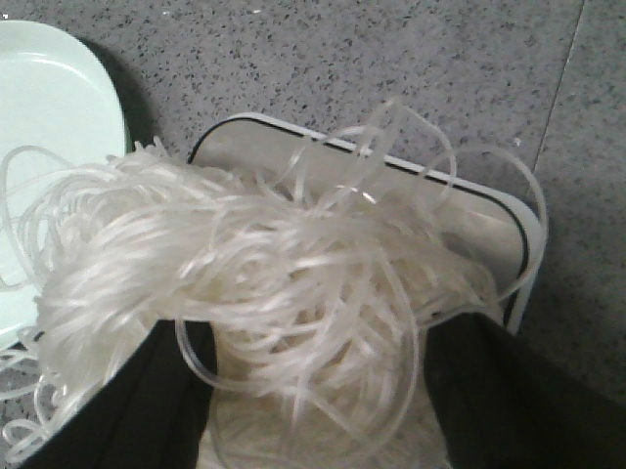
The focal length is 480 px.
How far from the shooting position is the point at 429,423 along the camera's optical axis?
0.109 m

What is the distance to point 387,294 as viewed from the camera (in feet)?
0.345

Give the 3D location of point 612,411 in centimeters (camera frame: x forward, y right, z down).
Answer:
(7.0, 4.3, 2.7)

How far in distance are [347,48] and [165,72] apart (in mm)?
97

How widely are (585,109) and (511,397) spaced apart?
174mm

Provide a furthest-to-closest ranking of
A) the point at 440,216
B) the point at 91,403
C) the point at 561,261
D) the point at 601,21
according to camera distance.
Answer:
the point at 601,21, the point at 561,261, the point at 440,216, the point at 91,403

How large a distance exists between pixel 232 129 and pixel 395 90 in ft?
0.273

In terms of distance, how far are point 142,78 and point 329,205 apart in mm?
185

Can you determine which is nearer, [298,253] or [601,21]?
[298,253]

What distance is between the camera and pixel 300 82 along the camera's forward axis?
0.242 metres

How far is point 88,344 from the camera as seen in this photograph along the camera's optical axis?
118 millimetres

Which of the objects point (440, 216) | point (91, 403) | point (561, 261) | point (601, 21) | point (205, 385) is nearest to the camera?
point (91, 403)

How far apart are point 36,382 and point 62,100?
5.72 inches

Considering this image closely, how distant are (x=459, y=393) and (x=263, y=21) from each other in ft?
0.728

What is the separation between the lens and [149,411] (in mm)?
78

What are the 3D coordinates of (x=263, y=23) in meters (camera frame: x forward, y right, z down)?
(0.255, -0.024, -0.105)

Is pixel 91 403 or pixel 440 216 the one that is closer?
pixel 91 403

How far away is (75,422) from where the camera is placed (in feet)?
0.239

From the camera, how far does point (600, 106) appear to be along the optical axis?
210 millimetres

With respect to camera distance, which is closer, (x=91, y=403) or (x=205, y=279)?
(x=91, y=403)

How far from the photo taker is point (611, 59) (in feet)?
0.702

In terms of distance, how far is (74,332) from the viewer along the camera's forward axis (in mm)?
120

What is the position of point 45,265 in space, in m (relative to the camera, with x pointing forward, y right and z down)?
(0.148, -0.080, 0.013)
